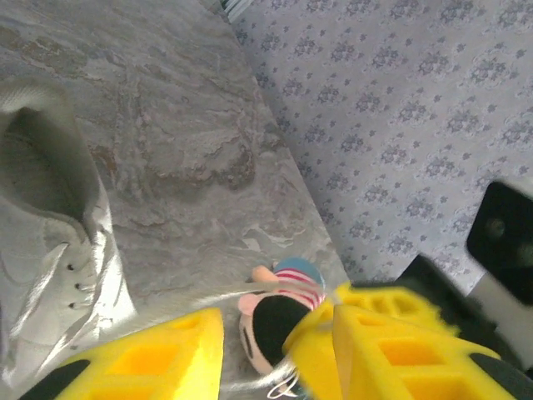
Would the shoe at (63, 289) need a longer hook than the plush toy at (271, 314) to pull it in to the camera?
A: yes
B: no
B
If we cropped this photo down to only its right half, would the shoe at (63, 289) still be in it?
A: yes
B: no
B
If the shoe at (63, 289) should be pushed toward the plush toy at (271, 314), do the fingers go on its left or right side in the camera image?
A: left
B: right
A
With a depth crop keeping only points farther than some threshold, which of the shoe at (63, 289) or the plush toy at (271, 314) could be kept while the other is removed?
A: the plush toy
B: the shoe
A
